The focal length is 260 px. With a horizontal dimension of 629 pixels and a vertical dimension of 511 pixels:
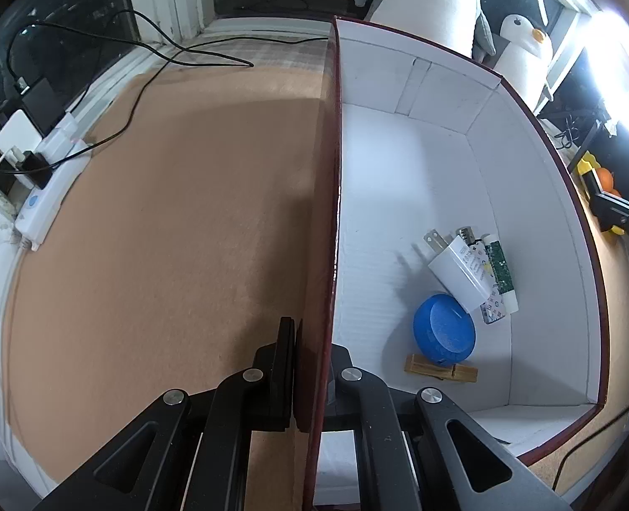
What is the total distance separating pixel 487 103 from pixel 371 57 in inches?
5.65

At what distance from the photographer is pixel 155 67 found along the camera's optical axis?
269mm

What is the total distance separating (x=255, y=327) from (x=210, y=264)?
5.3 centimetres

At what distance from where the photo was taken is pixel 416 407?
0.213ft

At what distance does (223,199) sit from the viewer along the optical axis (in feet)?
0.61

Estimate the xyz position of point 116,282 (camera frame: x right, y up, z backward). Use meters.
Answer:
(-0.148, -0.020, -0.150)

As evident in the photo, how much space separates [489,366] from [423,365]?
75 mm

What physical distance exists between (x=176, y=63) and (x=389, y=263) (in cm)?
41.3

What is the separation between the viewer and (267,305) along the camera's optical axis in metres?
0.16

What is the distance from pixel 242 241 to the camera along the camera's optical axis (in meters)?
0.17

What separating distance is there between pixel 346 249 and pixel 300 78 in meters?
0.23

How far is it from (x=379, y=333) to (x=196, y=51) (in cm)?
47.4

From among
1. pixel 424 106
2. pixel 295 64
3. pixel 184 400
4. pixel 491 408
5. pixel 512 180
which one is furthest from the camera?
pixel 295 64

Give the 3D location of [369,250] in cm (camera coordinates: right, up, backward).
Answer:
(4.0, 0.3, -18.2)

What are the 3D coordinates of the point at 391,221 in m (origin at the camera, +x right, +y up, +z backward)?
(0.061, 0.027, -0.195)

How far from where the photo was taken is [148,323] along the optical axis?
144 millimetres

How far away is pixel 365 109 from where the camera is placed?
248 mm

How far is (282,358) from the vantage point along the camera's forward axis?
8.6 centimetres

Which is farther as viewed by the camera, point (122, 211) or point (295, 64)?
point (295, 64)

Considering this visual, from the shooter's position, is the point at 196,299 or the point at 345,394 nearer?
the point at 345,394

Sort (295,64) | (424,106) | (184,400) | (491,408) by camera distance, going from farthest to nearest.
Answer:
(295,64)
(424,106)
(491,408)
(184,400)

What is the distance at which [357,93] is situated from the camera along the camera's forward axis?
235mm

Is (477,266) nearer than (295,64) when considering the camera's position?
Yes
